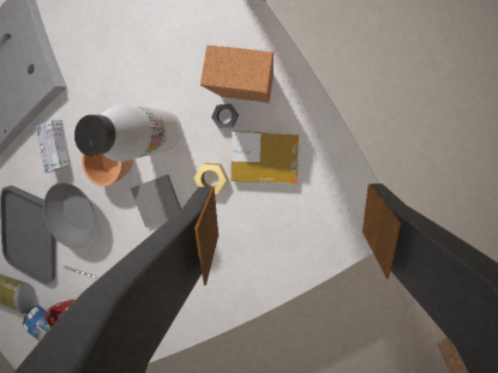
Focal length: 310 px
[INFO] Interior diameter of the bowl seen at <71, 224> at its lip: 3.4 in
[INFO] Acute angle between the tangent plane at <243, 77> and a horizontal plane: 0 degrees
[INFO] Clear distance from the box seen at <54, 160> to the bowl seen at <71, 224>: 0.7 in
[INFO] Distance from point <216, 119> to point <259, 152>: 2.4 in
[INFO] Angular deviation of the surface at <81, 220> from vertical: 90 degrees
